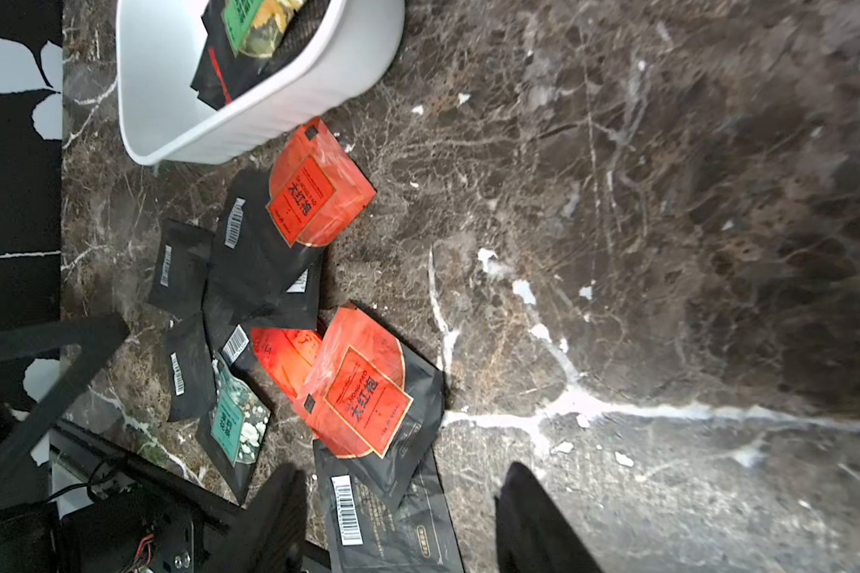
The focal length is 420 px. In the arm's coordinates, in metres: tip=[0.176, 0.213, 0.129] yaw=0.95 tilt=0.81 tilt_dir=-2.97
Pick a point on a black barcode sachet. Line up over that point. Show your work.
Black barcode sachet: pixel (386, 527)
Where the gripper would land: (553, 374)
Gap right in the picture ≈ -0.095 m
Gap up in the picture ≈ -0.095 m
Picture right, in the arm's axes = (cos(yaw), sin(yaw)) = (cos(0.95), sin(0.95)) = (0.582, 0.813)
Picture up, in the arm's axes = (-sin(yaw), cos(yaw)) = (-0.813, 0.582)
Move = gap right × picture right + gap up × picture up = -0.095 × (0.582, 0.813) + (-0.095) × (-0.813, 0.582) = (0.022, -0.133) m
Goal = tip + move = (0.176, 0.213) + (0.022, -0.133) = (0.198, 0.080) m
Distance to move = √(0.022² + (-0.133)²) = 0.135 m
Already lined up (within 0.02 m)? 0.135 ≥ 0.02, so no
